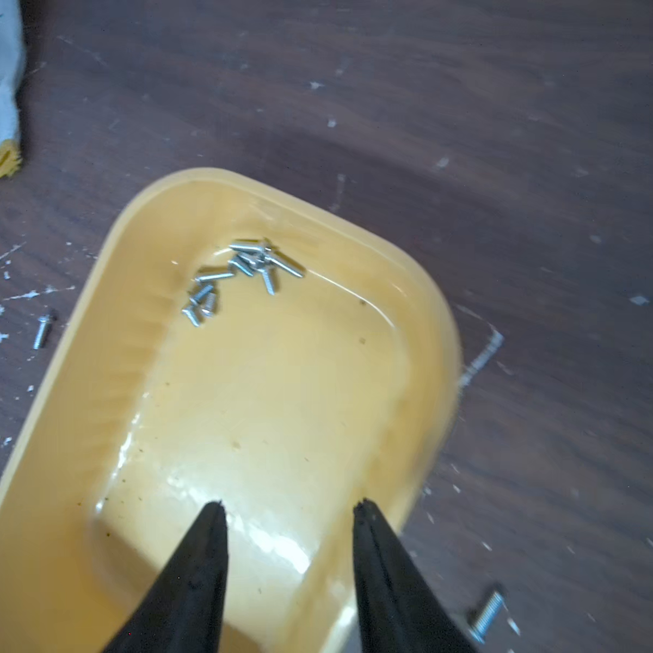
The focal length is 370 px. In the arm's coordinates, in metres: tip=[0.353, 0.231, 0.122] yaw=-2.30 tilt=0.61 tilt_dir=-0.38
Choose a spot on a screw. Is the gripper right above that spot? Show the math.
Screw: pixel (496, 602)
Spot straight below the gripper: (332, 442)
Offset right in the image ≈ 0.078 m
Offset up in the image ≈ -0.067 m
Image right, in the arm's axes = (cos(yaw), sin(yaw)) = (cos(-2.30), sin(-2.30)) = (-0.666, -0.746)
Image up, in the arm's axes = (-sin(yaw), cos(yaw)) = (0.746, -0.666)
Move = offset right × image right + offset up × image up = 0.078 × (-0.666, -0.746) + (-0.067) × (0.746, -0.666) = (-0.102, -0.014) m
New position = tip + move = (0.353, 0.231) + (-0.102, -0.014) = (0.251, 0.217) m
Distance to move = √((-0.102)² + (-0.014)²) = 0.103 m
Lined up (within 0.02 m)? 0.103 ≥ 0.02, so no
